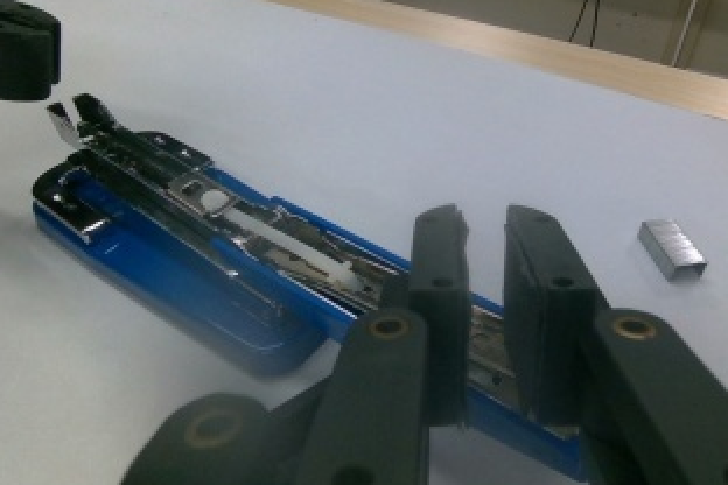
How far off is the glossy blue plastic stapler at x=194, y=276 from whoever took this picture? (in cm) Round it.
In camera coordinates, the glossy blue plastic stapler at x=194, y=276 has a depth of 16 cm.
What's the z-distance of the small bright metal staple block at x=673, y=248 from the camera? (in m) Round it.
The estimated depth of the small bright metal staple block at x=673, y=248 from the camera is 0.18 m.
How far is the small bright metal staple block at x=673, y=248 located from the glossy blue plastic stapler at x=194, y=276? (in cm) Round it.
The distance from the small bright metal staple block at x=673, y=248 to the glossy blue plastic stapler at x=194, y=276 is 16 cm.
